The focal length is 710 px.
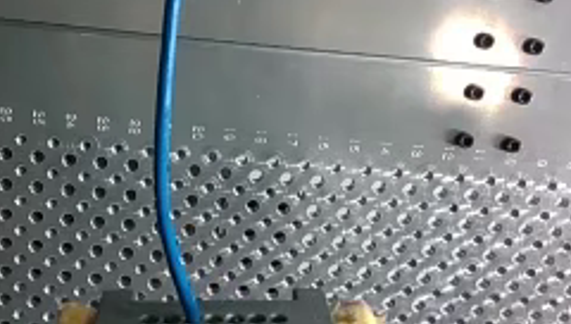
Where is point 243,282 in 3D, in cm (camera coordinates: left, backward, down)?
(2.8, -48.1, 8.1)

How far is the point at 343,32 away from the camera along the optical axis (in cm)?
45.4

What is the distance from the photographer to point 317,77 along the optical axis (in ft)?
1.50

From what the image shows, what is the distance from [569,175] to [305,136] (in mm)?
174

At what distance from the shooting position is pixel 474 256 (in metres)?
0.50

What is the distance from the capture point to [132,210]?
46.2cm

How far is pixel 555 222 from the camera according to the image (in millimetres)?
497

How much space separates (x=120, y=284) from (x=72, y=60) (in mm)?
150

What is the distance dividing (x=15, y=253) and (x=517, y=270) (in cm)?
33.8

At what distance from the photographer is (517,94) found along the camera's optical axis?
1.549 ft

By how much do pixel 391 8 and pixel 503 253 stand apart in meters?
0.18

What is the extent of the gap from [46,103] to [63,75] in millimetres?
21

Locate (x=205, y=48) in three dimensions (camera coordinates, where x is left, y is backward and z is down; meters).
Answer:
(0.049, -0.445, -0.069)

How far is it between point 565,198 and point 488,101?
0.09m

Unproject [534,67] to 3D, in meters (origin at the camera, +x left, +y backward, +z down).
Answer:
(-0.153, -0.473, -0.057)

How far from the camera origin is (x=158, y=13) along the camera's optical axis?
0.44m

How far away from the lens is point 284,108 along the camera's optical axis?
459 mm

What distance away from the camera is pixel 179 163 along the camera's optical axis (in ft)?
1.50
